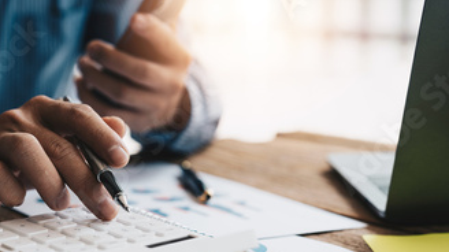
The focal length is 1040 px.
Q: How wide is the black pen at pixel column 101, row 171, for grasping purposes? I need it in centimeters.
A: 1.1 centimetres wide.
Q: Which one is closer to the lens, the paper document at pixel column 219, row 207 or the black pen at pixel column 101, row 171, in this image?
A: That's the black pen.
